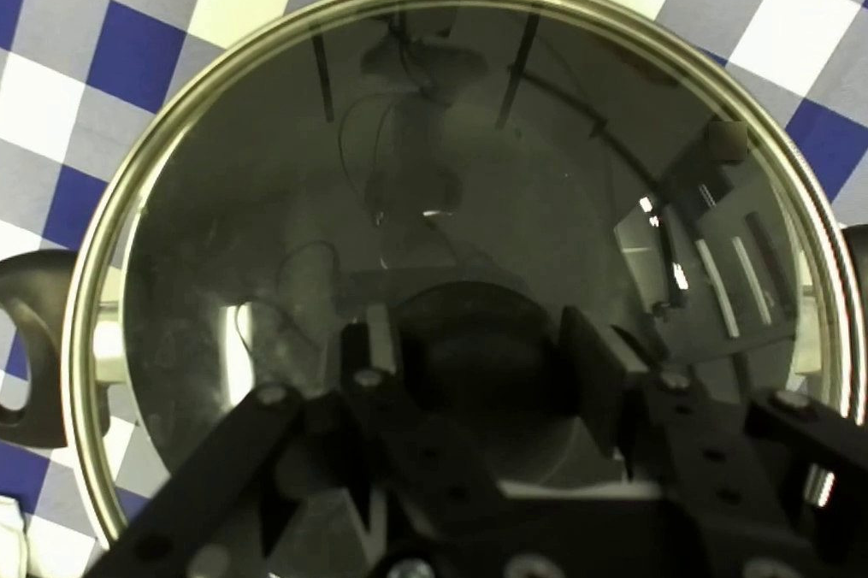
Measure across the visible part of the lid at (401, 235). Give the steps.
Real size ≈ 23.8 cm
Endpoints: (74, 290), (806, 169)
Size in pixels = √((806 - 74)² + (290 - 169)²) = 742 px
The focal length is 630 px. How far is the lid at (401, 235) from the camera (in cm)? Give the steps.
Depth = focal length × real size / size in pixels = 630 × 23.8 / 742 = 20.2 cm
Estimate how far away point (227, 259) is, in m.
0.21
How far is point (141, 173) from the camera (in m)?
0.20
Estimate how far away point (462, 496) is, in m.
0.09
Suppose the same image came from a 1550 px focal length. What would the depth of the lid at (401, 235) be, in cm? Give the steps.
Depth = focal length × real size / size in pixels = 1550 × 23.8 / 742 = 49.7 cm
